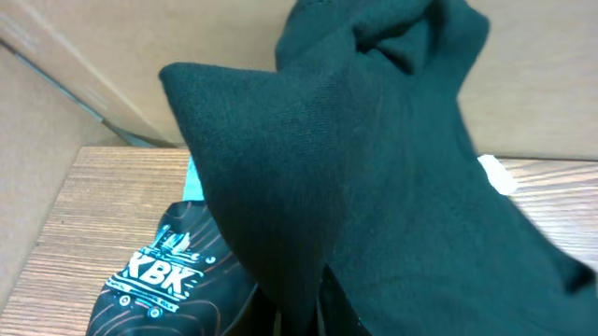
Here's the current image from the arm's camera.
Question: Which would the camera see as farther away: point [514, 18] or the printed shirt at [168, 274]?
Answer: The printed shirt at [168, 274]

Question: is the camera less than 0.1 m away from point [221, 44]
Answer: No

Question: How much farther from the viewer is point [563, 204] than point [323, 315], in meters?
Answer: 0.262 m

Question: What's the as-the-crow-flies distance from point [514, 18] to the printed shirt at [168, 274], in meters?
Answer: 0.303 m

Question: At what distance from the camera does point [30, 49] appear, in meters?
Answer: 0.314 m

